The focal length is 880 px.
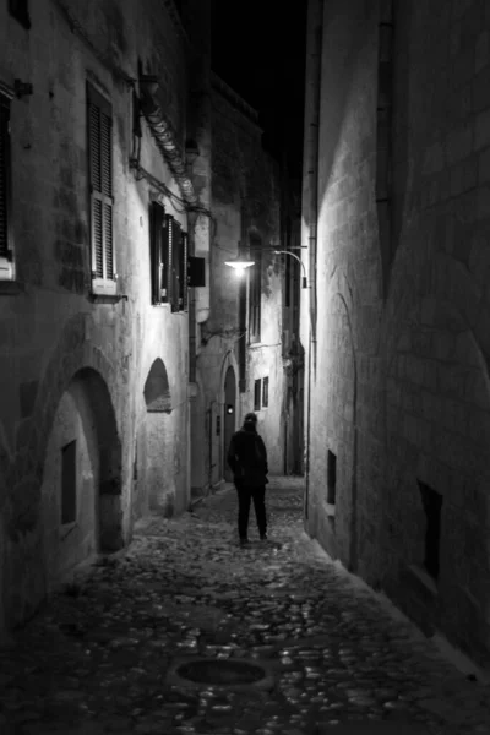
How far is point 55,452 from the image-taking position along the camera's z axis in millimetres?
7934

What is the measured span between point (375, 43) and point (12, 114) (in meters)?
3.89

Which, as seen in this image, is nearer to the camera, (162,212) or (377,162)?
(377,162)

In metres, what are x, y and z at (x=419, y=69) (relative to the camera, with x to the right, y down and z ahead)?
(1.38, -2.36, 6.95)

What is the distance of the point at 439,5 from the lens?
6324mm

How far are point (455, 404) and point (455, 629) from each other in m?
1.46

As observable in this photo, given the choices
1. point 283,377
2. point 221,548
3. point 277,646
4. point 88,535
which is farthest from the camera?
point 283,377

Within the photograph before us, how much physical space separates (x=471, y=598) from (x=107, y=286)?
16.3 feet

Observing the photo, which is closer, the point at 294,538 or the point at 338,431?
the point at 338,431

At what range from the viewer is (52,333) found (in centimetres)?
702

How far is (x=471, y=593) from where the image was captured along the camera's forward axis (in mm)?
5438

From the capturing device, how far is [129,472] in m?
10.3

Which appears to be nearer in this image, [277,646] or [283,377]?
[277,646]

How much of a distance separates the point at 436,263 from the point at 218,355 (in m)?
12.8

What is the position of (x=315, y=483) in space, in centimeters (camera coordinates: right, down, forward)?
(102, 167, 1268)

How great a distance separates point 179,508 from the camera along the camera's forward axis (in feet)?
49.0

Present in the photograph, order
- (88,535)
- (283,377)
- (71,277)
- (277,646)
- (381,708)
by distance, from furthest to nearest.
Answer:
(283,377), (88,535), (71,277), (277,646), (381,708)

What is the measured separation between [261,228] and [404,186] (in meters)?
14.8

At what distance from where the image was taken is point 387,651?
241 inches

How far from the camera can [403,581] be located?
23.4 ft

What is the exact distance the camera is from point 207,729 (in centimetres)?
458

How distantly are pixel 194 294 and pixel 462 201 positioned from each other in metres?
10.6

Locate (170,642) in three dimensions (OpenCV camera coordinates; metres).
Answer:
(-0.53, 1.98, 6.34)
